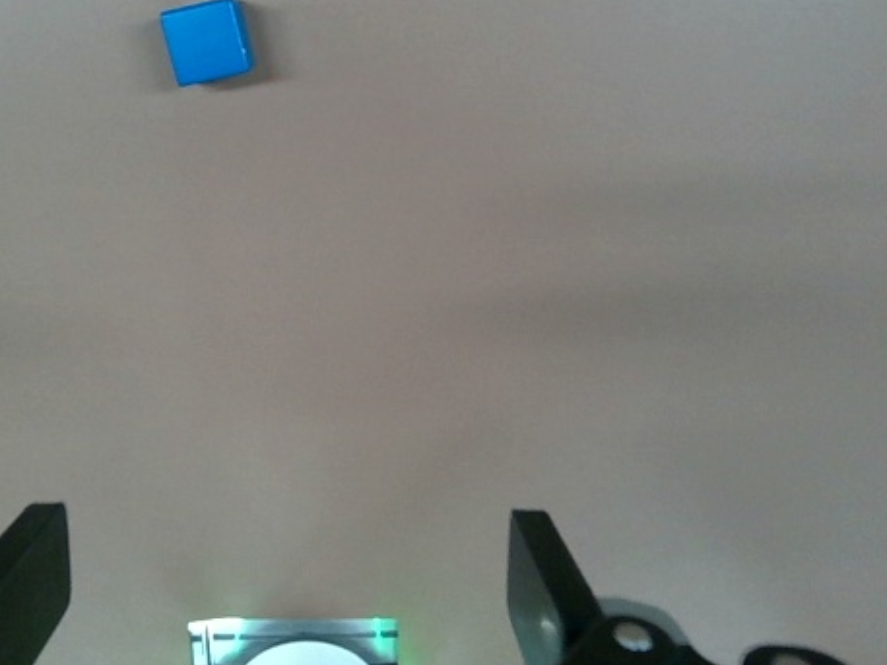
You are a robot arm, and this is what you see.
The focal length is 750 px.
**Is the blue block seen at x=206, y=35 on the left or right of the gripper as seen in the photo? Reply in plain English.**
Left!

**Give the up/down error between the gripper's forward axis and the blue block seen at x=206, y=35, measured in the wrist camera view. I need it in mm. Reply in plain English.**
A correction of 164 millimetres up.

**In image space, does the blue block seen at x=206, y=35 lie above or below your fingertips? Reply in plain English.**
In the 2D image, the blue block seen at x=206, y=35 is above the fingertips.

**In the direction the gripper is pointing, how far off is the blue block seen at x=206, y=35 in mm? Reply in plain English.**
Looks like 352 millimetres.

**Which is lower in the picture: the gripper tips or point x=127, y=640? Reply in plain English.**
In the picture, point x=127, y=640 appears lower than the gripper tips.

